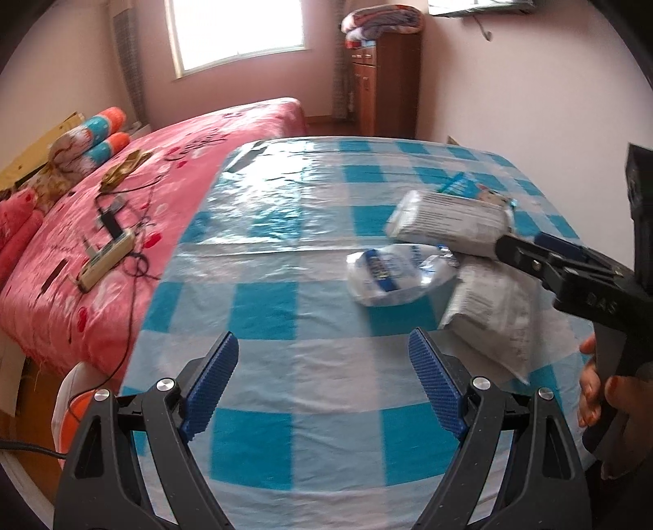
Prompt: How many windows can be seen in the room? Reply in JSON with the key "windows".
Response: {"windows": 1}

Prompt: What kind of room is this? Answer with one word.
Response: Bedroom

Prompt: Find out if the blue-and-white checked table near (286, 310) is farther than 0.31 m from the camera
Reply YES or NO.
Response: NO

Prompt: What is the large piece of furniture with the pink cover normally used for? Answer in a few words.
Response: Sleeping on

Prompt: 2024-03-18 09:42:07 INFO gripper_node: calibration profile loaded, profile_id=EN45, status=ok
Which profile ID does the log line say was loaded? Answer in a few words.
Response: EN45

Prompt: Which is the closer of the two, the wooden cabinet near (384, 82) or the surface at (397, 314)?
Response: the surface at (397, 314)

